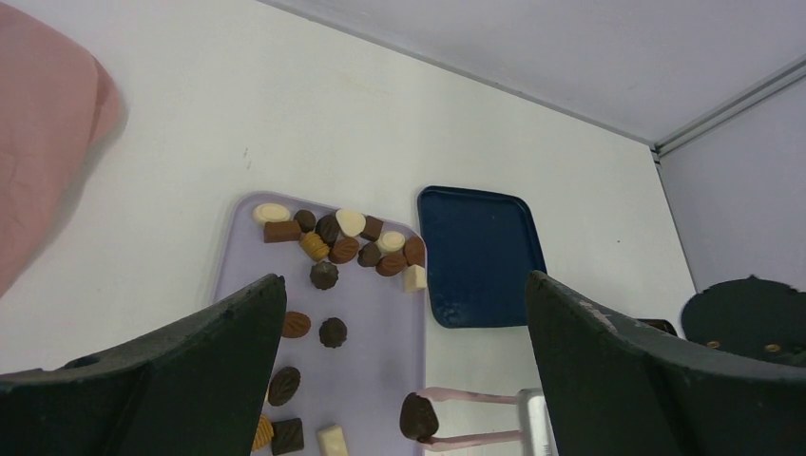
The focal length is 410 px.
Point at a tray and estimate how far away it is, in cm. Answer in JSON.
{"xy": [381, 323], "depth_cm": 44.4}
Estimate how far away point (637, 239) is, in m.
0.712
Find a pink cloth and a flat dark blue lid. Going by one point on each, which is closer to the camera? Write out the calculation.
Pink cloth: at (42, 134), depth ≈ 33.0 cm
Flat dark blue lid: at (480, 257), depth ≈ 53.9 cm
Comparison: 33.0 < 53.9
Answer: pink cloth
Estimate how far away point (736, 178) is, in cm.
77.7
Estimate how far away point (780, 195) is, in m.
0.712
